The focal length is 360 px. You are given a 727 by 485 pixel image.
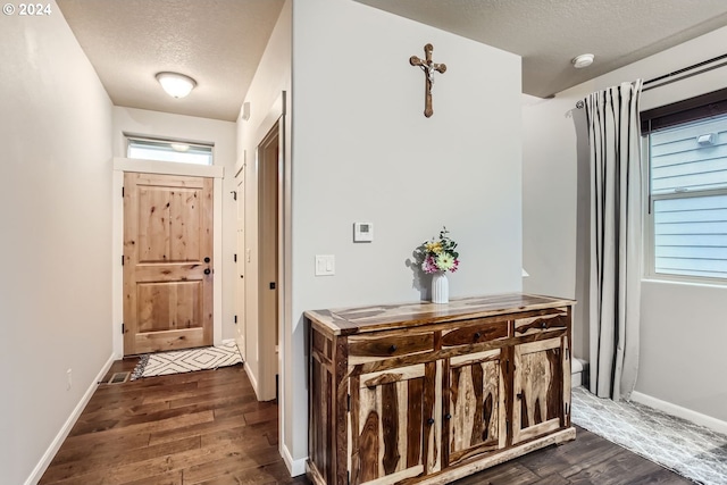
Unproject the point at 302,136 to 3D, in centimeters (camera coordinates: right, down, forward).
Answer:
(-34, -59, 200)

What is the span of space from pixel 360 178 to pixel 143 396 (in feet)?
8.53

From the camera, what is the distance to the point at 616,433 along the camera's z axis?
7.84 feet

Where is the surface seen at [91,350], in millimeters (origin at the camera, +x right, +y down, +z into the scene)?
(-2318, 919, 3047)

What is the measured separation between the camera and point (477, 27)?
2.39 m

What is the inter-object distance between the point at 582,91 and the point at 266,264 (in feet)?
10.6

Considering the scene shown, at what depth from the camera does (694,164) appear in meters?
2.60

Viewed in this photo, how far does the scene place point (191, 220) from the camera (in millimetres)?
4223

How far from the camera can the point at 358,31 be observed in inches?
84.3

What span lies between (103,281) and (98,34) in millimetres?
2174

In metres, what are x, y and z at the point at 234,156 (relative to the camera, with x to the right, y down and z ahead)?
(-1.59, -1.07, 4.42)

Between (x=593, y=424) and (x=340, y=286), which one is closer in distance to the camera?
(x=340, y=286)

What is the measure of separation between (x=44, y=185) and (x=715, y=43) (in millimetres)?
4434

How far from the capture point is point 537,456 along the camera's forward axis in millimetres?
2158

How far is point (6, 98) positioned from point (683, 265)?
4.30m

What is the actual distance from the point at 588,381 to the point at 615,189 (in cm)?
166

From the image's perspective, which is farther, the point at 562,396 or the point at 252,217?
the point at 252,217

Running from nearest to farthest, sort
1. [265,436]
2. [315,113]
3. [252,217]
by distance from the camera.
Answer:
[315,113] < [265,436] < [252,217]

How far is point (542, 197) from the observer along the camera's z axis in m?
3.58

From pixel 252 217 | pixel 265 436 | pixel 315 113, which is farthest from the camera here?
pixel 252 217

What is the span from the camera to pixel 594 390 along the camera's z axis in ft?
9.86

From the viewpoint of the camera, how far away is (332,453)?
1698mm

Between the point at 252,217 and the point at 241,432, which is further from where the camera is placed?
the point at 252,217
